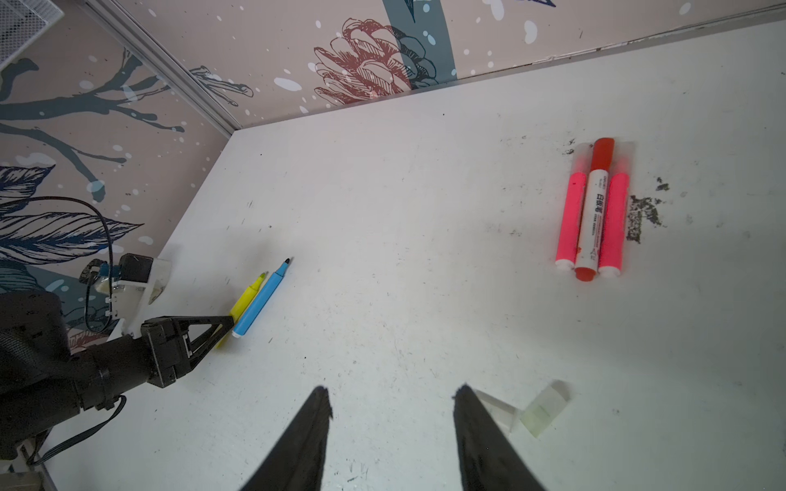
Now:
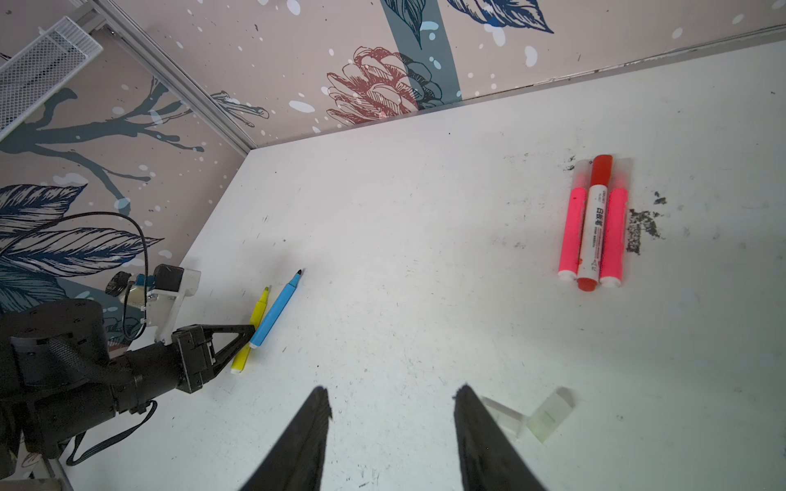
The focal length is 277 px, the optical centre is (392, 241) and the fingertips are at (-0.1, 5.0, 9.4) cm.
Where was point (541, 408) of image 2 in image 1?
[535, 402]
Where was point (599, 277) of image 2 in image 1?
[598, 267]
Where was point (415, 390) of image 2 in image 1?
[405, 382]
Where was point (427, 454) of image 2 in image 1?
[417, 448]
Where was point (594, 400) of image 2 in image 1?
[589, 393]
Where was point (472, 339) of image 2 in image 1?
[465, 330]
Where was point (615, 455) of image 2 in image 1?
[610, 450]
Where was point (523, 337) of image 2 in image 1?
[518, 329]
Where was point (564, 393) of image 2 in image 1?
[559, 387]
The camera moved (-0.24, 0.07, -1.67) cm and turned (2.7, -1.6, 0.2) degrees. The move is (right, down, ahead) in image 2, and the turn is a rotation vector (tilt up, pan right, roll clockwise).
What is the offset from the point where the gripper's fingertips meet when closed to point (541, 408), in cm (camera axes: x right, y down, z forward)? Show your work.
Match in image 1: (535, 402)
Lens distortion: small
Corrected for the turn = (535, 402) rotated by (-2.7, 1.6, -0.2) degrees = (550, 422)
Parallax in y = 422 − 408 = 14 px
Pixels from centre = 422 − 241 = 181 px
Depth = (focal length × move down − pixels from centre × move ahead) ÷ parallax = (277 × 0.07 − 181 × (-1.67)) ÷ 14 = (19.39 − (-302.27)) ÷ 14 = 321.66 ÷ 14 = 23.0 cm
Right of the camera ≈ 12.5 cm
Down from the camera ≈ 13.1 cm
From the fingertips = (right, down, depth) − fingertips = (12.5, 13.1, 23.0) − (-0.1, 5.0, 9.4) = (12.6, 8.1, 13.6) cm
Between the fingers? no
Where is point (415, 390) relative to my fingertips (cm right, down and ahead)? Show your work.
Match in image 1: (405, 382)
Lens distortion: small
Corrected for the turn = (405, 382) rotated by (-2.7, 1.6, -0.2) degrees = (414, 399)
Parallax in y = 399 − 390 = 9 px, too small to triangulate
Depth by eye ≈ 28.5 cm
Right of the camera ≈ 2.4 cm
Down from the camera ≈ 14.4 cm
From the fingertips = (right, down, depth) − fingertips = (2.4, 14.4, 28.5) − (-0.1, 5.0, 9.4) = (2.5, 9.4, 19.1) cm
Between the fingers? no
